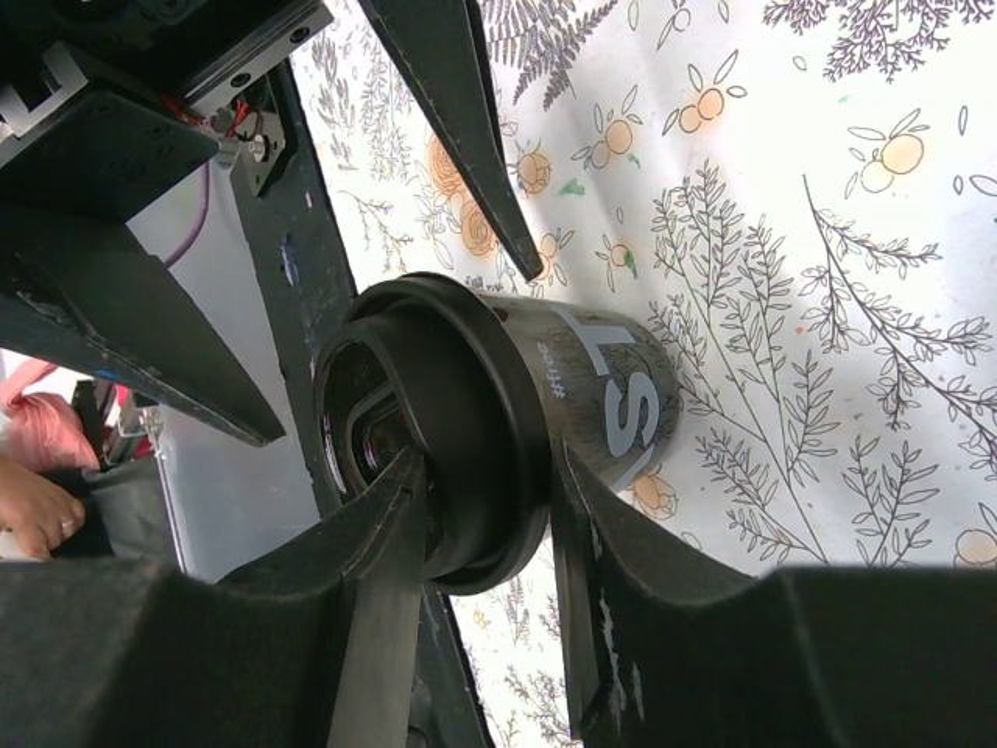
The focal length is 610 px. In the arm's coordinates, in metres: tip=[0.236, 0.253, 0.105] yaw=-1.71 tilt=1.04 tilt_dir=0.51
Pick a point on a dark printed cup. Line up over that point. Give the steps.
Dark printed cup: pixel (616, 390)
Where the gripper would land: (493, 459)
Offset right in the picture ≈ 0.002 m
Offset up in the picture ≈ 0.012 m
Picture right, in the arm's axes = (cos(yaw), sin(yaw)) = (cos(-1.71), sin(-1.71)) = (-0.139, -0.990)
Picture up, in the arm's axes = (-sin(yaw), cos(yaw)) = (0.990, -0.139)
Move = offset right × picture right + offset up × picture up = 0.002 × (-0.139, -0.990) + 0.012 × (0.990, -0.139) = (0.012, -0.004) m
Target = tip + move = (0.236, 0.253) + (0.012, -0.004) = (0.248, 0.249) m
Distance to move = √(0.012² + (-0.004)²) = 0.013 m
Lined up already (within 0.02 m)? 0.013 < 0.02, so yes
